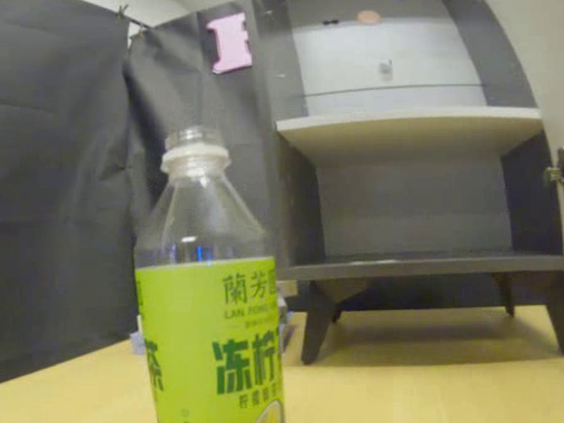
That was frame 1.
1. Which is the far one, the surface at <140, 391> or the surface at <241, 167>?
The surface at <241, 167>.
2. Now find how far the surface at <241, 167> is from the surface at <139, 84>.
550 millimetres.
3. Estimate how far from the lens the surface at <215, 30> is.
1284 millimetres.
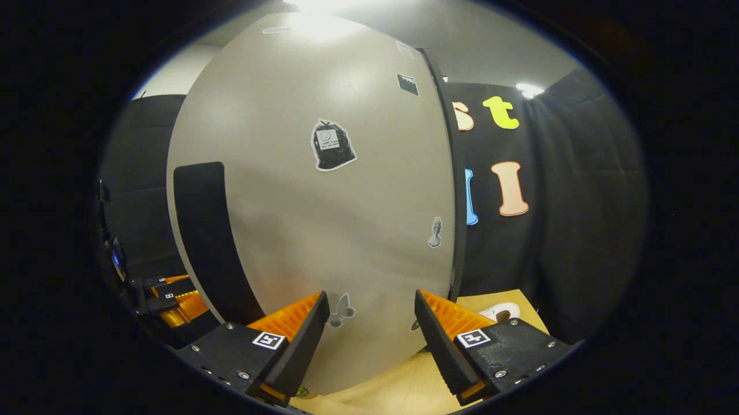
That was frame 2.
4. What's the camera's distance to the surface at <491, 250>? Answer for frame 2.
751 millimetres.
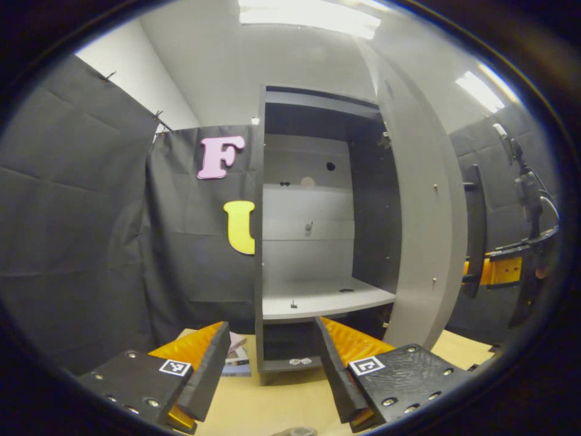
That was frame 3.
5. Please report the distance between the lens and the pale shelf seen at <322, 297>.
466 millimetres.
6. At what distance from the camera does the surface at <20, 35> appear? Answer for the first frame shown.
910 millimetres.
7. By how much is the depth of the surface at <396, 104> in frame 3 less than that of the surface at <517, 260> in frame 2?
315 millimetres.
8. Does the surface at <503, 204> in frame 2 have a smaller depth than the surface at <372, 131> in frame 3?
No.
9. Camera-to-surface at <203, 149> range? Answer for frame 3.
977 millimetres.
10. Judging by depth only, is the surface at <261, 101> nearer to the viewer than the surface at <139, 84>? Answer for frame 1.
Yes.
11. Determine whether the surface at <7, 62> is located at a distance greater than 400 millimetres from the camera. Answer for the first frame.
Yes.
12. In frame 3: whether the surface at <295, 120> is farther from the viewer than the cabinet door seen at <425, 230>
Yes.
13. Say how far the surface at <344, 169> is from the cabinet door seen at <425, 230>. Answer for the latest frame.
449 millimetres.
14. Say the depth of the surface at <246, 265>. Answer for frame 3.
858 millimetres.
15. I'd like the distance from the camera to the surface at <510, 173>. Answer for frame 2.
744 millimetres.
